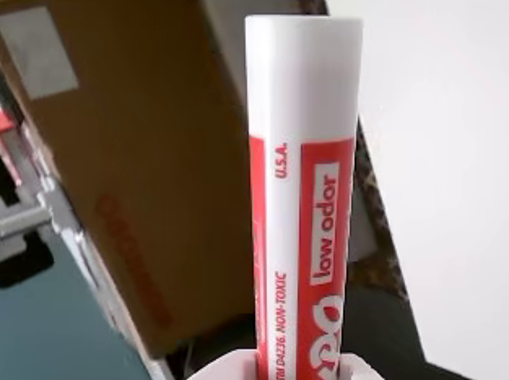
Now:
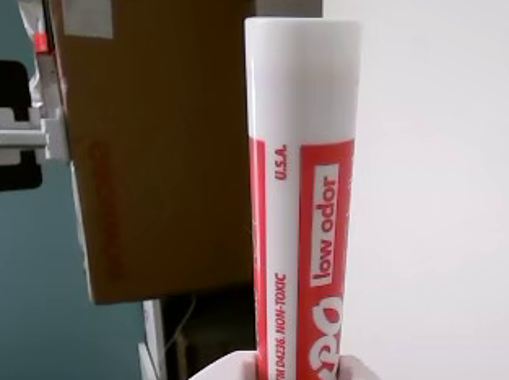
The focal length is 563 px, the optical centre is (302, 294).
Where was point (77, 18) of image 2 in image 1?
[37, 78]
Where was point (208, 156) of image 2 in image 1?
[210, 171]
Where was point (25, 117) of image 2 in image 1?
[15, 200]
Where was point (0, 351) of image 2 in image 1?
out of view
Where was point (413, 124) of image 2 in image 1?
[484, 32]
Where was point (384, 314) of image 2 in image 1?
[497, 241]
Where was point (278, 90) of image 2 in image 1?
moved
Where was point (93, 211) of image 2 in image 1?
[120, 267]
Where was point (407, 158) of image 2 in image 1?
[485, 71]
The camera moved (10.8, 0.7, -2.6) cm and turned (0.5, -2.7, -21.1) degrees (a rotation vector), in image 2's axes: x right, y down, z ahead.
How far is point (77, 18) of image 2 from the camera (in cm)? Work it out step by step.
Same point in image 1: (37, 78)
Lens distortion: small
Corrected for the turn = (37, 78) rotated by (-0.5, 2.7, 21.1) degrees = (161, 13)
Parallax in x = 161 - 77 = 84 px
Pixels from centre = 161 - 302 = -141 px
Depth = (focal length * move right - pixels from centre * move ahead) / parallax = (563 * 10.8 - (-141) * (-2.6)) / 84 = (6080.4 - 366.6) / 84 = 5713.8 / 84 = 68.0 cm
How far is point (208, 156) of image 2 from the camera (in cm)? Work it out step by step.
Same point in image 1: (210, 171)
Lens distortion: small
Corrected for the turn = (210, 171) rotated by (-0.5, 2.7, 21.1) degrees = (286, 157)
Parallax in x = 286 - 208 = 78 px
Pixels from centre = 286 - 302 = -16 px
Depth = (focal length * move right - pixels from centre * move ahead) / parallax = (563 * 10.8 - (-16) * (-2.6)) / 78 = (6080.4 - 41.6) / 78 = 6038.8 / 78 = 77.4 cm
